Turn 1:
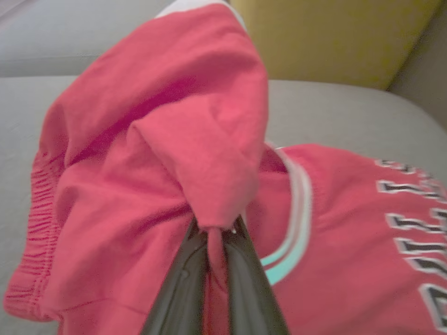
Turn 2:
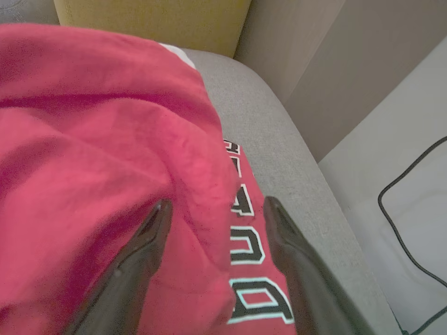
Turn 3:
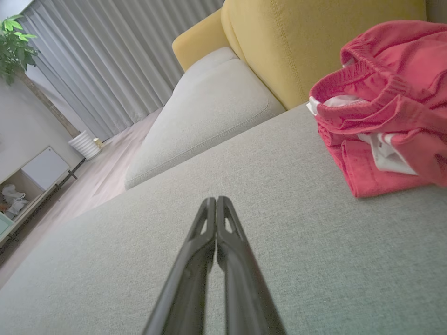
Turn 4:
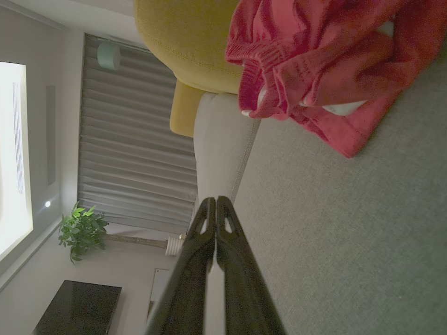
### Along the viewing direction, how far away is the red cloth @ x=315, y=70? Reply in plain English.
From the lens, the red cloth @ x=315, y=70 is about 5.4 inches away.

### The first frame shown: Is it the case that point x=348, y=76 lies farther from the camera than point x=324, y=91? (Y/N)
Y

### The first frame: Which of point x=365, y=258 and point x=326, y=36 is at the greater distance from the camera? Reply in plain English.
Between point x=365, y=258 and point x=326, y=36, the greater distance from the camera belongs to point x=326, y=36.

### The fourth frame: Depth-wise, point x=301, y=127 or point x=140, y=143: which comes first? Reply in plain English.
Of point x=301, y=127 and point x=140, y=143, nearest the camera position is point x=301, y=127.

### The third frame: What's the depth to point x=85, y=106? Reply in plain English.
The estimated depth of point x=85, y=106 from the camera is 150.5 inches.

